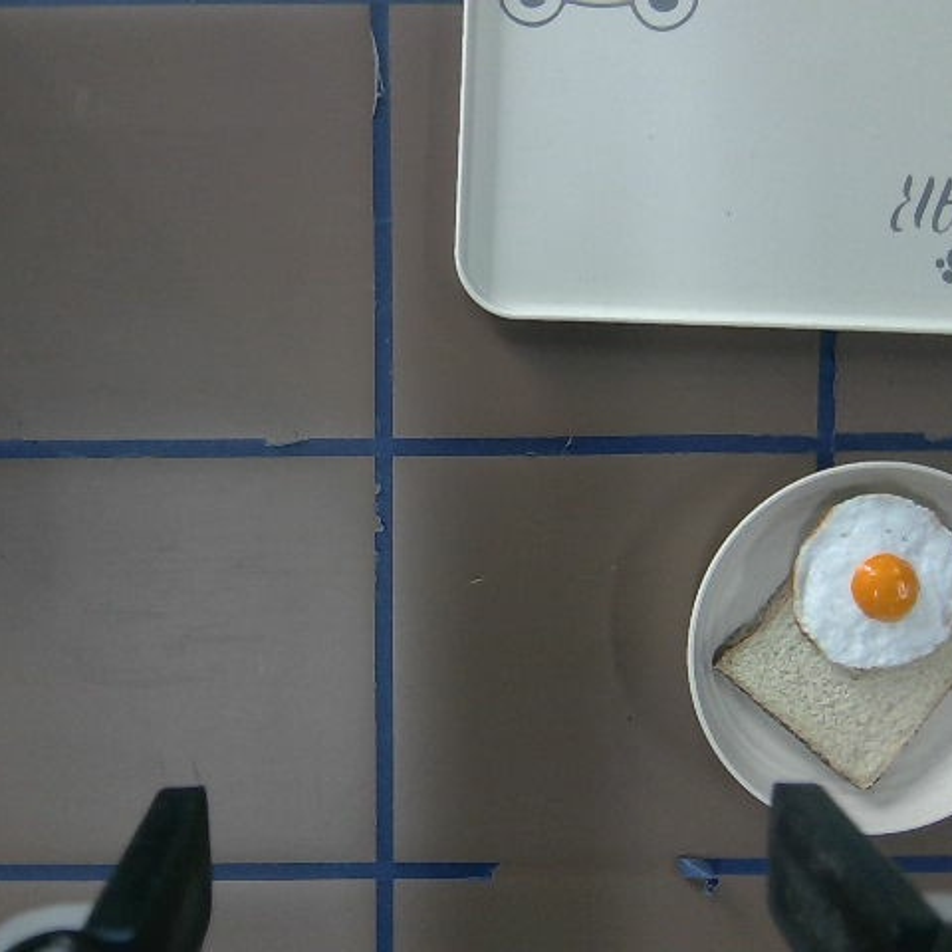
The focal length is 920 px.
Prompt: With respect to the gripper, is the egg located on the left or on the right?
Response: right

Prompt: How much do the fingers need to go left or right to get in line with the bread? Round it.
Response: 9 in right

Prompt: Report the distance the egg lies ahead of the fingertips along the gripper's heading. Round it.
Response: about 12 in

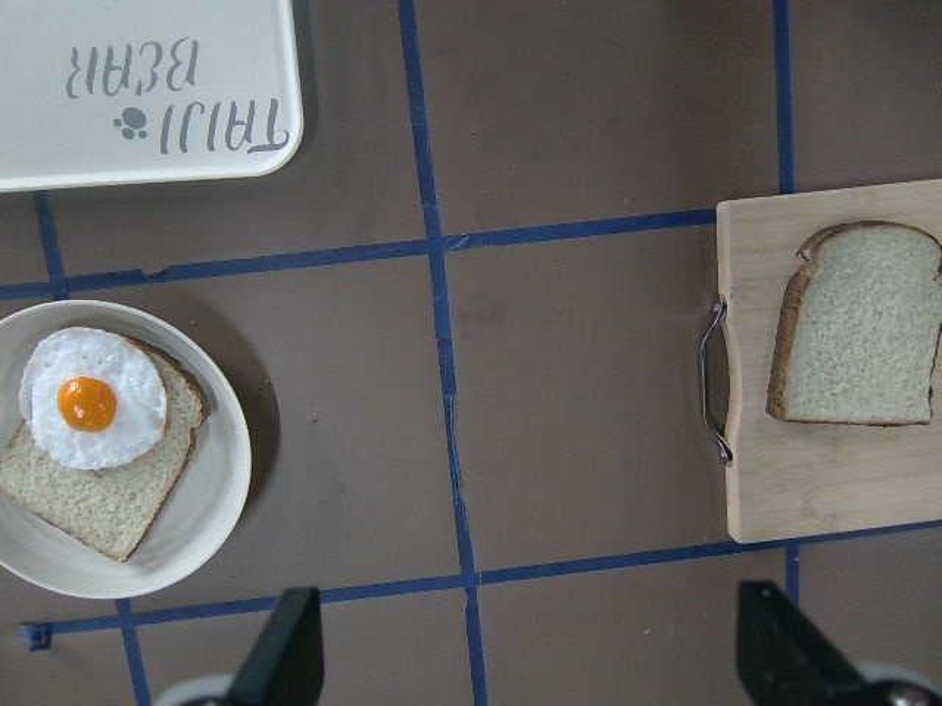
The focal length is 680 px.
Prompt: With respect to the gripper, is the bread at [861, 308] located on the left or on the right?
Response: right

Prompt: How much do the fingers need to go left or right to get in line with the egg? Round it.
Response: 10 in left

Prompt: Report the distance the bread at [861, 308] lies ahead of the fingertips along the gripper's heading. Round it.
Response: about 12 in

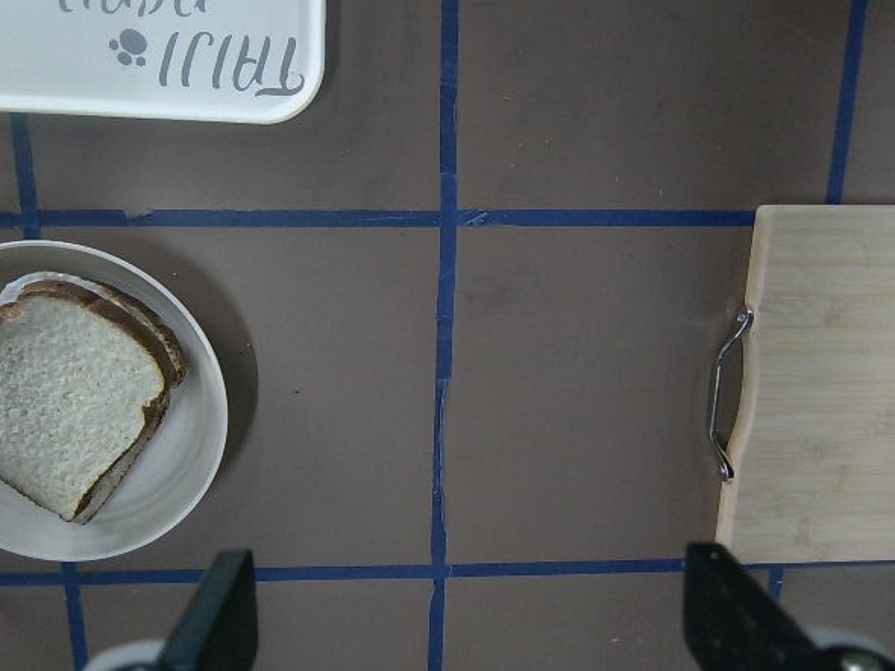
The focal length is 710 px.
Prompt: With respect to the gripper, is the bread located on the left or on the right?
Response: left

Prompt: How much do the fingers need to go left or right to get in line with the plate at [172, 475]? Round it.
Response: 6 in left

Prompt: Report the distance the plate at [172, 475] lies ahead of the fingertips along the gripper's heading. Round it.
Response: about 11 in

